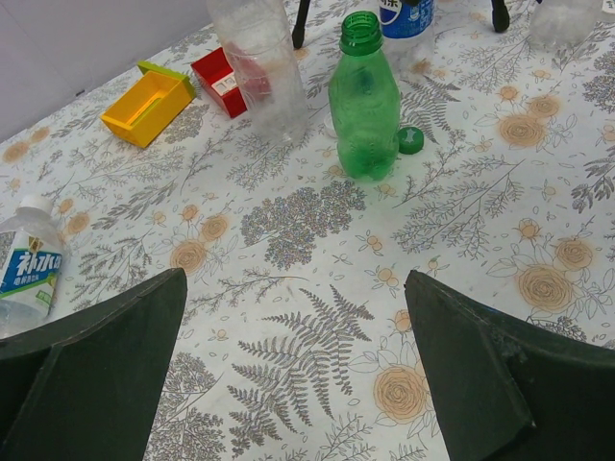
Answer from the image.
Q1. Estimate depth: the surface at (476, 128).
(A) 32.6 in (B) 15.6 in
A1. B

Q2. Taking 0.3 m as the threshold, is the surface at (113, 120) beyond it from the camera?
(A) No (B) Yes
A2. B

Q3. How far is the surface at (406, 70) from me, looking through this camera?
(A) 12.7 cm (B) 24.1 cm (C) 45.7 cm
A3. C

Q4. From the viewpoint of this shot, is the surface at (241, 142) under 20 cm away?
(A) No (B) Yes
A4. A

